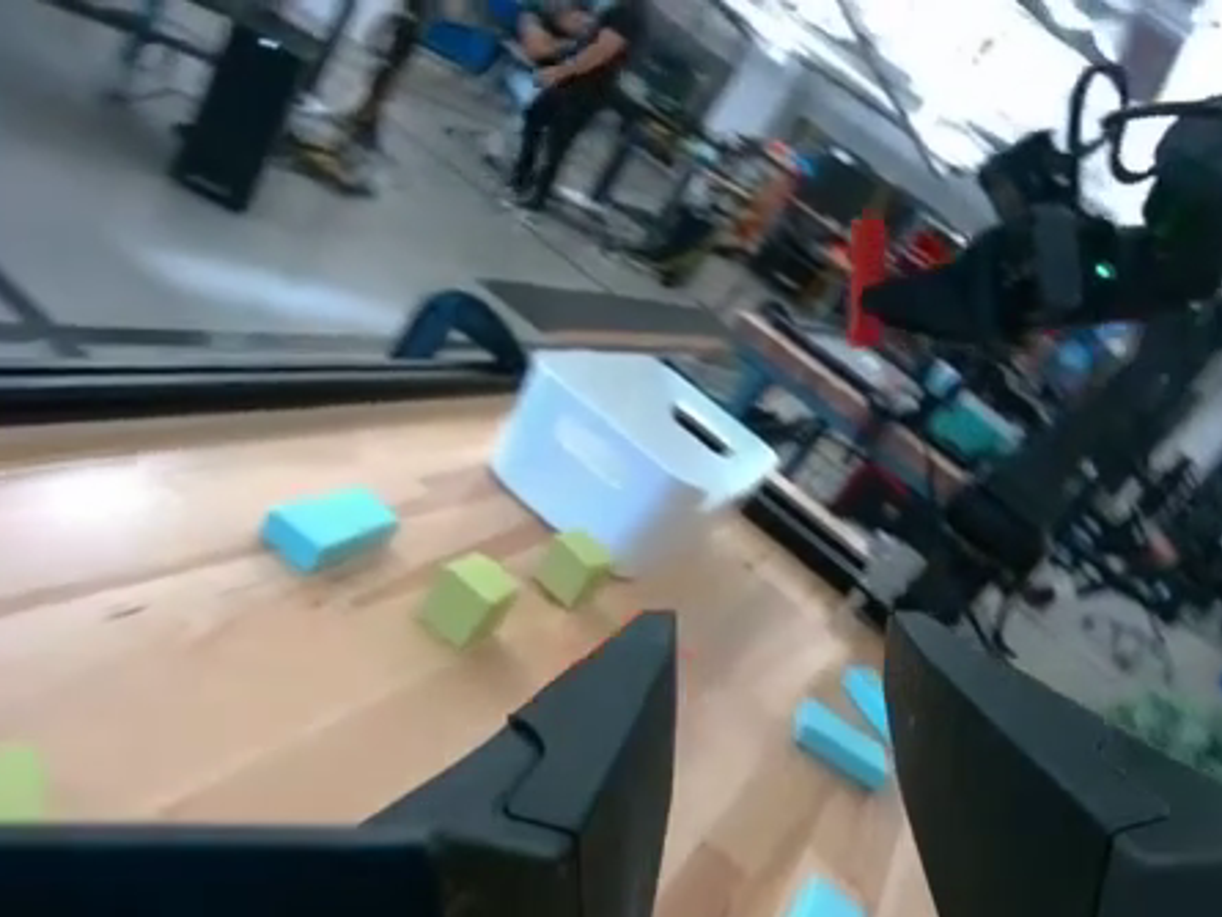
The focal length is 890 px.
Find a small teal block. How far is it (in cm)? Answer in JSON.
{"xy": [319, 531], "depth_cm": 38.6}
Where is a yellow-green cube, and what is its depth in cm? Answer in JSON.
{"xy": [468, 605], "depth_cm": 39.6}
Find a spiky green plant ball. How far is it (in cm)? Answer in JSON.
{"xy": [1206, 731], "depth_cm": 57.3}
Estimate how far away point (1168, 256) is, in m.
0.46
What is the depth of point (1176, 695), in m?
0.61
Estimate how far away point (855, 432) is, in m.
1.74
